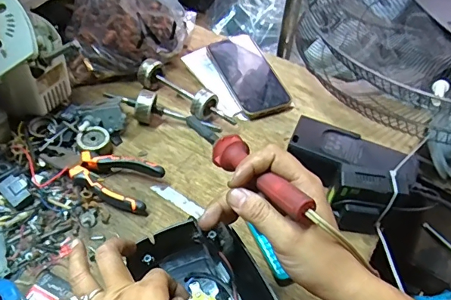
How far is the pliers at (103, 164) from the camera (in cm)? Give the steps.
Edge pixels: (41, 156), (164, 174)
True size across the line of sight ≈ 15.8 cm
Size in the image = √((164 − 41)² + (174 − 156)²) = 124 px
Focal length ≈ 430 px
Depth = focal length × true size / size in the image = 430 × 15.8 / 124 = 54.8 cm
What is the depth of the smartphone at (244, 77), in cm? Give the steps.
Edge pixels: (226, 39), (272, 114)
True size across the line of sight ≈ 13.7 cm
Size in the image = √((272 − 226)² + (114 − 39)²) = 88 px
Depth = focal length × true size / size in the image = 430 × 13.7 / 88 = 66.9 cm
